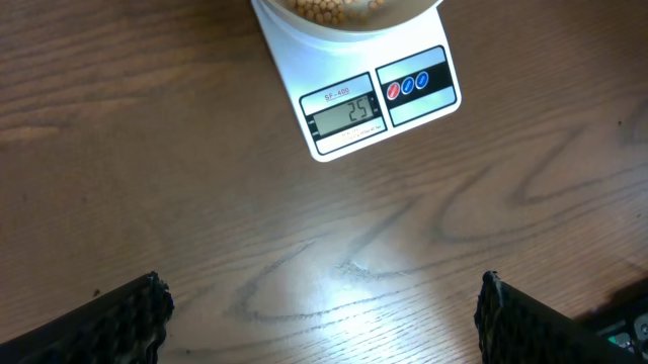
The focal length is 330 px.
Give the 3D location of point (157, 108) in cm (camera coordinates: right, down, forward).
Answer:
(-15.1, -6.5, 29.0)

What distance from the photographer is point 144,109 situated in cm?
28.8

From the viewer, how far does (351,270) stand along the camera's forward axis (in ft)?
1.058

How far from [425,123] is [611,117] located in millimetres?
204

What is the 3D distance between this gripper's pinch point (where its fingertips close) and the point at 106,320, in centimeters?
5.3

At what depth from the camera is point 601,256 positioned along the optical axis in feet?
1.162

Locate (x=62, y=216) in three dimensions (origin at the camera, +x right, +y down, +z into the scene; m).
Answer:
(-0.235, 0.031, 0.288)

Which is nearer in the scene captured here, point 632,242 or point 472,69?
point 472,69

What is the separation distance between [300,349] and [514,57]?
36.0cm

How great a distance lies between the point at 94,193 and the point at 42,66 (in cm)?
11.5

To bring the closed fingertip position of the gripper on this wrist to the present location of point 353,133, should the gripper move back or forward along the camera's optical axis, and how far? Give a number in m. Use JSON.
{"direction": "forward", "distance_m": 0.201}

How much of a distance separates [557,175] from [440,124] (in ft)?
0.457

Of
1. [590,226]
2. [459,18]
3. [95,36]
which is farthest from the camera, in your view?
[590,226]

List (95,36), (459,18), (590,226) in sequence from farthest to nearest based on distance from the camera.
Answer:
(590,226), (459,18), (95,36)

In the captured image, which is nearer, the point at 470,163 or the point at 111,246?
the point at 111,246

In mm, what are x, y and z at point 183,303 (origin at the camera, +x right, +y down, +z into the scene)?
(-135, 114, 306)

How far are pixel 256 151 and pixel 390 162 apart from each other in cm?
12.7

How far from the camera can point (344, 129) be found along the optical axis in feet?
0.964

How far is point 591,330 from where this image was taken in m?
0.351

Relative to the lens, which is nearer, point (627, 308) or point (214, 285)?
point (214, 285)

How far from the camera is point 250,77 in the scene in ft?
0.974

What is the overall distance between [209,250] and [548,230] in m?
0.345

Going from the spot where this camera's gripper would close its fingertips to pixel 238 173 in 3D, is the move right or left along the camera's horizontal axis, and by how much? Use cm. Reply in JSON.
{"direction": "left", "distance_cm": 8.1}

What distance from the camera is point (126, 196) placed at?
0.293 m

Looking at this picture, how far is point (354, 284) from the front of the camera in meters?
0.324

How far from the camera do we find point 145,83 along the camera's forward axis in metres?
0.287

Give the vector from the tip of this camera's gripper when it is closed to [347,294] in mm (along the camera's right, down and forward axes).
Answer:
(21, 78, 229)
